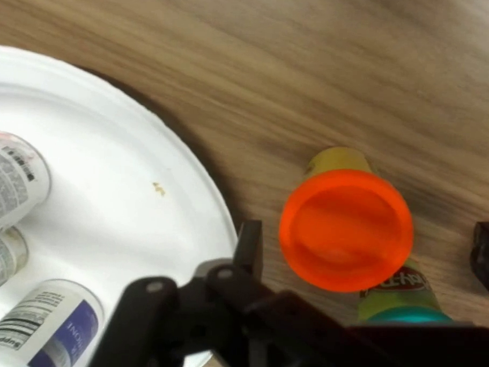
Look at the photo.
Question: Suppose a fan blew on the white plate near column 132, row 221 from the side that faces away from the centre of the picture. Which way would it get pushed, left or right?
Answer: Right.

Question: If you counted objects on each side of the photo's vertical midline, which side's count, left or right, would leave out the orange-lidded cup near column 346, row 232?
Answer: Left.

